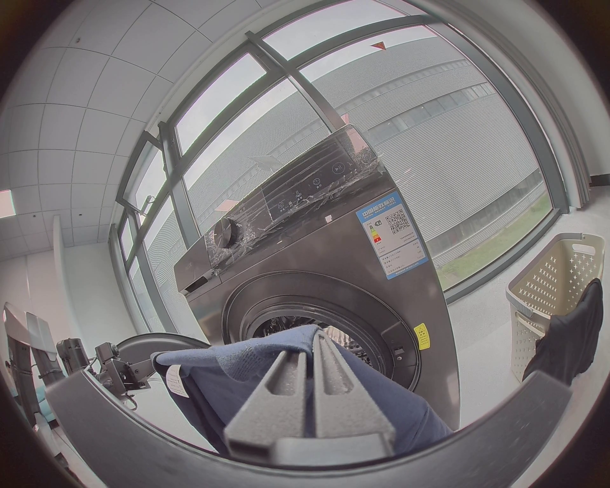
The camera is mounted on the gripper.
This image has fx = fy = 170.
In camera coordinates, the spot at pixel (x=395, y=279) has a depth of 0.22m.
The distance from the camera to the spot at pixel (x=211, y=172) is 1.35m.
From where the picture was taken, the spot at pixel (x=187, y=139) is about 1.40m away.
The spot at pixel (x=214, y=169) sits 1.33m from the camera.
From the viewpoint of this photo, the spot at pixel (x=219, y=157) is 1.30m away.
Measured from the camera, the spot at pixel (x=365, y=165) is 0.21m away.
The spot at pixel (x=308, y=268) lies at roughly 0.27m from the camera.
